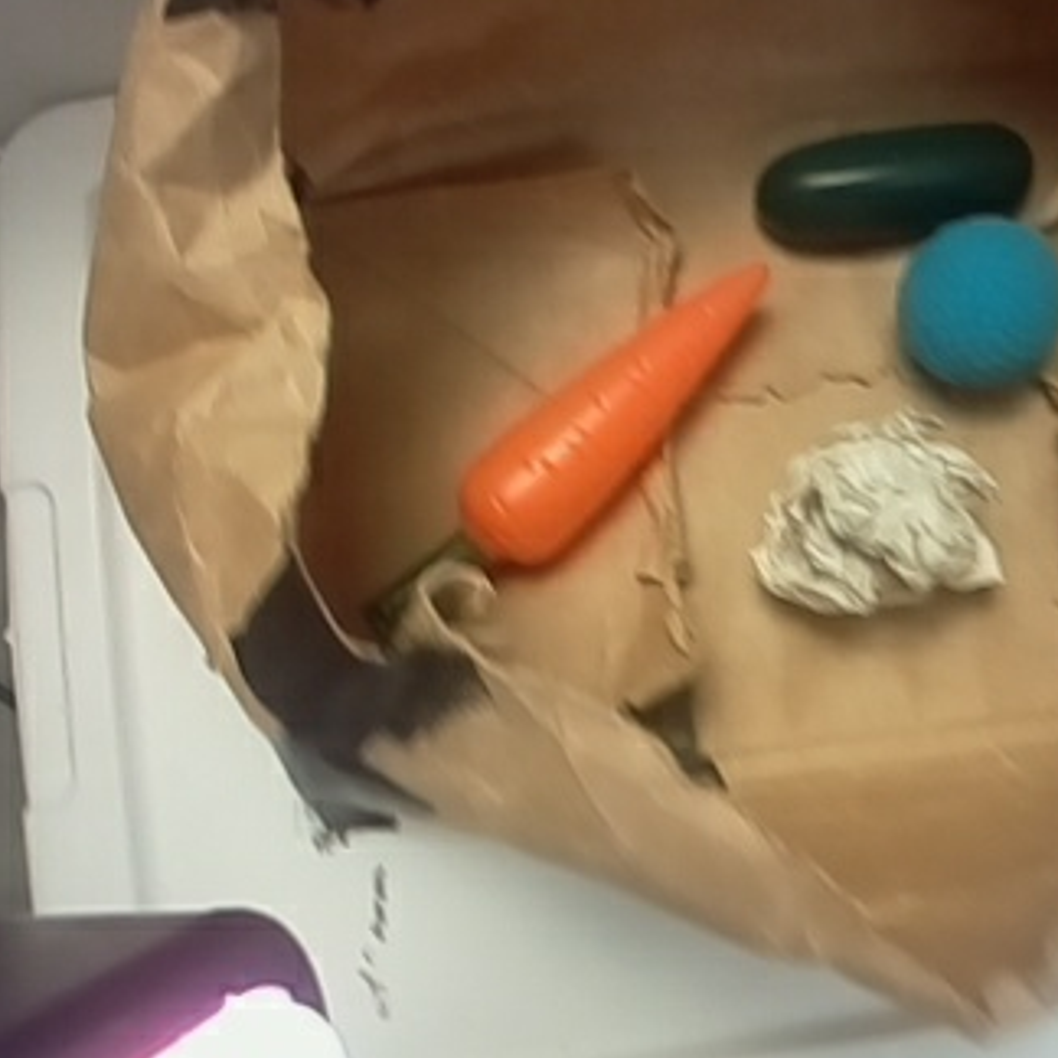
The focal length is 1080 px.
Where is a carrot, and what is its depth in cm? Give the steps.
Location: (540, 484)
Opposite edges: (477, 549), (761, 265)
Size in the image = sqrt((761 - 477)^2 + (549 - 265)^2) = 402 px
Real size ≈ 9.5 cm
Distance = focal length * real size / size in the image = 1080 * 9.5 / 402 = 25.5 cm
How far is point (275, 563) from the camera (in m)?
0.15
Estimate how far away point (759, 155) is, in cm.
27.3
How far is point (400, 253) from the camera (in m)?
0.27
